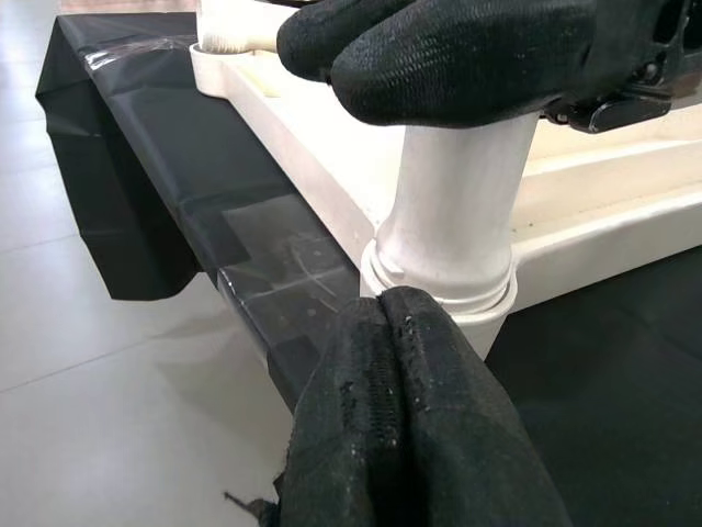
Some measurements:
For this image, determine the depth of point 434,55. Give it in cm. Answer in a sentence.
In this image, the depth of point 434,55 is roughly 6.9 centimetres.
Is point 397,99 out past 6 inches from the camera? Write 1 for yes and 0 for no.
0
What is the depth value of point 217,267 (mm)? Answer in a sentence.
Point 217,267 is at a depth of 194 millimetres.
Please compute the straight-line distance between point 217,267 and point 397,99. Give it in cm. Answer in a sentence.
Going straight from point 217,267 to point 397,99 covers 14.1 centimetres.
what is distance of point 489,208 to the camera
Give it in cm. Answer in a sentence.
Point 489,208 sits 12.0 centimetres from the camera.
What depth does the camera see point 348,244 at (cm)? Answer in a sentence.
In camera coordinates, point 348,244 has a depth of 19.9 centimetres.
